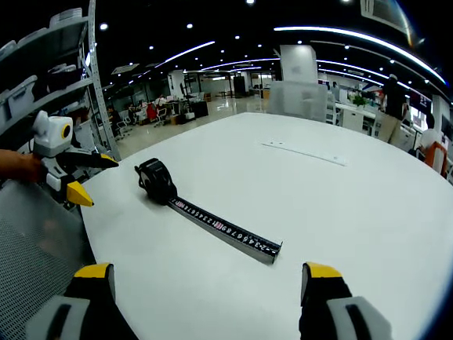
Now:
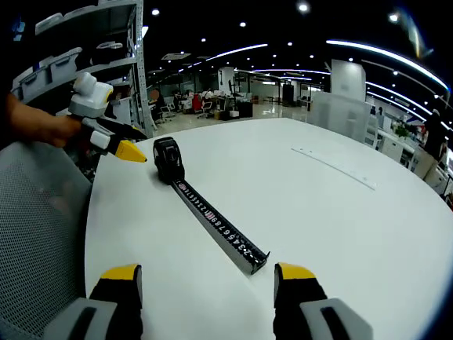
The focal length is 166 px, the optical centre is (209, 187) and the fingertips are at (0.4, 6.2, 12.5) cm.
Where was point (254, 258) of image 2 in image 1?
[271, 250]
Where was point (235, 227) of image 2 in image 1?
[245, 229]
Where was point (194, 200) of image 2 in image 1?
[198, 215]
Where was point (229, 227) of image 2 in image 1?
[240, 231]
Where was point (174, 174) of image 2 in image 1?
[167, 194]
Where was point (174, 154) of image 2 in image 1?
[164, 174]
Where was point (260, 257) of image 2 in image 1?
[275, 248]
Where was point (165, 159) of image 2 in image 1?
[157, 181]
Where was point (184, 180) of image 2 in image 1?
[179, 198]
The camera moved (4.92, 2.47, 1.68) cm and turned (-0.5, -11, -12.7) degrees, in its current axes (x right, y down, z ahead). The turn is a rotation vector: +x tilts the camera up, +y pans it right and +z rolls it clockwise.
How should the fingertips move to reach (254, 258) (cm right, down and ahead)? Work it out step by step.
In image 1: (271, 250)
Lens distortion: large, but it mostly cancels out here
Corrected for the turn = (271, 250) rotated by (0.5, 11, 12.7) degrees = (293, 271)
Disparity in x = 293 - 254 = 39 px
Pixels from centre = 293 - 209 = 84 px
Depth = (focal length · move right - pixels from centre · move ahead) / disparity = (166 · 4.92 - 84 · 1.68) / 39 = (816.72 - 141.12) / 39 = 675.6 / 39 = 17.3 cm
Right of the camera ≈ 5.2 cm
Down from the camera ≈ 8.1 cm
Offset = (right, down, depth) - fingertips = (5.2, 8.1, 17.3) - (0.4, 6.2, 12.5) = (4.8, 1.9, 4.8) cm
Would the fingertips close on that exact spot? no
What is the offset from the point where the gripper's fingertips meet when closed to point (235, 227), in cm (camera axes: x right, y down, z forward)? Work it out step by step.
In image 1: (245, 229)
Lens distortion: small
Corrected for the turn = (245, 229) rotated by (0.5, 11, 12.7) degrees = (269, 241)
Disparity in x = 269 - 235 = 34 px
Pixels from centre = 269 - 209 = 60 px
Depth = (focal length · move right - pixels from centre · move ahead) / disparity = (166 · 4.92 - 60 · 1.68) / 34 = (816.72 - 100.8) / 34 = 715.92 / 34 = 21.1 cm
Right of the camera = (x - centre x) · depth / focal length = (235 - 209) · 21.1 / 166 = 3.3 cm
Down from the camera = (y - centre y) · depth / focal length = (227 - 187) · 21.1 / 166 = 5.1 cm
Offset = (right, down, depth) - fingertips = (3.3, 5.1, 21.1) - (0.4, 6.2, 12.5) = (2.9, -1.1, 8.6) cm
Would the fingertips close on that exact spot? no
